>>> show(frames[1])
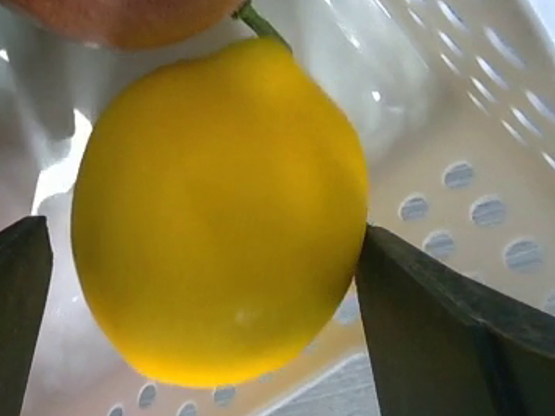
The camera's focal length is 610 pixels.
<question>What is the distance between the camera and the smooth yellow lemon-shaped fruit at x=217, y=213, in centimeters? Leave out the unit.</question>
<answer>11.0</answer>
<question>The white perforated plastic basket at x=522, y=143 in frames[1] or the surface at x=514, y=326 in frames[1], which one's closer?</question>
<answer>surface at x=514, y=326 in frames[1]</answer>
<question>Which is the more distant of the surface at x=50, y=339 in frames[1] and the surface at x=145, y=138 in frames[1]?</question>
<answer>surface at x=50, y=339 in frames[1]</answer>
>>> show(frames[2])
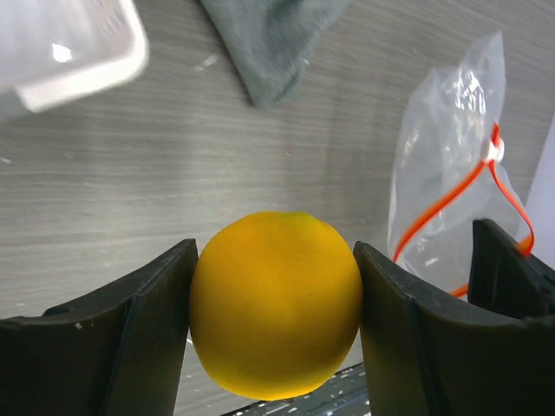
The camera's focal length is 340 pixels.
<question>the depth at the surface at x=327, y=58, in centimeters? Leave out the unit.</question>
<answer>33.3</answer>
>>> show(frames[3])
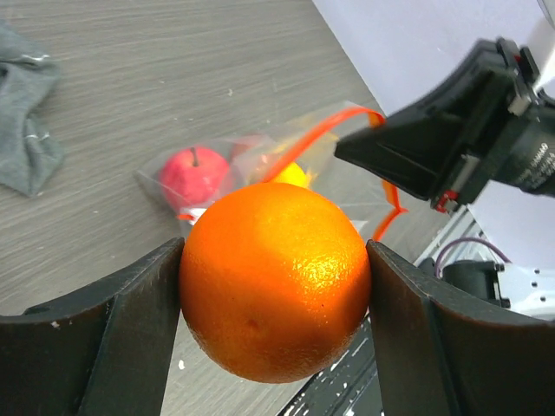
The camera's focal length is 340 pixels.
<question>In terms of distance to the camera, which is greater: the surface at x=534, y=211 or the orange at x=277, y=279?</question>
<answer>surface at x=534, y=211</answer>
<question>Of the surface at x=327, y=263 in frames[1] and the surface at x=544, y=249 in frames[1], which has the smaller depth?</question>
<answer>surface at x=327, y=263 in frames[1]</answer>
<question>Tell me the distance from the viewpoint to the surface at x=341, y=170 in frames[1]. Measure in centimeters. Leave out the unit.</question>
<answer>12.2</answer>
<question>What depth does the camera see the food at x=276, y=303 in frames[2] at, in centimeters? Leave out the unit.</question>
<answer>10.3</answer>
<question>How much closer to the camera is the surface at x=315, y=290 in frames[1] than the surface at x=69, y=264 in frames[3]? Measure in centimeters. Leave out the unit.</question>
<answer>21.8</answer>
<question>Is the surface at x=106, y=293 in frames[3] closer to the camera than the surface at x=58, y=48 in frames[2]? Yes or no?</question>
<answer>Yes</answer>
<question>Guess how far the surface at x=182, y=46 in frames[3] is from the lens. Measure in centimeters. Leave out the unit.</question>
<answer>50.0</answer>
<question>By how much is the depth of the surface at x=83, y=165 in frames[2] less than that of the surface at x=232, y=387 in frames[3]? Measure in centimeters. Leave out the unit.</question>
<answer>12.7</answer>
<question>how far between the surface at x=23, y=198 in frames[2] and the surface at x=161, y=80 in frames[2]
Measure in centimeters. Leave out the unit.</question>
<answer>13.0</answer>
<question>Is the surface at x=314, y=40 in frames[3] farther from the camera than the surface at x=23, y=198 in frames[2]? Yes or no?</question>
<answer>Yes</answer>
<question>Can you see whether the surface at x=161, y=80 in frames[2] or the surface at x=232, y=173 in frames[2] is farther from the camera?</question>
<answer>surface at x=232, y=173 in frames[2]</answer>
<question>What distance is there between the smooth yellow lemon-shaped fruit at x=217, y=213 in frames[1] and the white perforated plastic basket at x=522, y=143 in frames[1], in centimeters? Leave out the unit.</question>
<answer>7.4</answer>
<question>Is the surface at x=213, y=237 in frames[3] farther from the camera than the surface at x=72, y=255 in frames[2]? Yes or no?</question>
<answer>No</answer>
